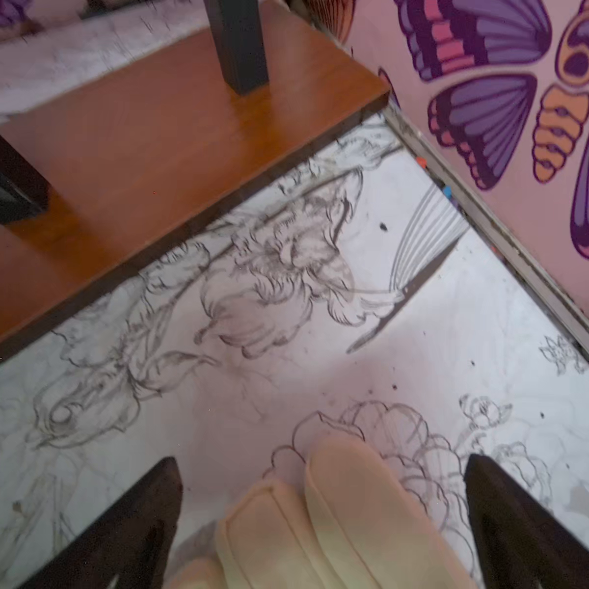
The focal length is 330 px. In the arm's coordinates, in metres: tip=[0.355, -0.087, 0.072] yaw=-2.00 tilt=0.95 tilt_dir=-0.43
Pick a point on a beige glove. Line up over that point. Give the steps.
Beige glove: at (352, 521)
Spot straight below the gripper: (326, 477)
Error right in the image: about 0.010 m
Error up in the image: about -0.013 m
Image right, in the arm's axes = (cos(yaw), sin(yaw)) = (cos(-2.00), sin(-2.00)) = (-0.416, -0.909)
Image up, in the arm's axes = (-sin(yaw), cos(yaw)) = (0.909, -0.416)
Move = error right * image right + error up * image up = 0.010 * (-0.416, -0.909) + (-0.013) * (0.909, -0.416) = (-0.016, -0.004) m
New position = tip + move = (0.355, -0.087) + (-0.016, -0.004) = (0.339, -0.091) m
Distance to move = sqrt((-0.016)^2 + (-0.004)^2) = 0.016 m
Lined up before moving (within 0.02 m)? 0.016 < 0.02, so yes
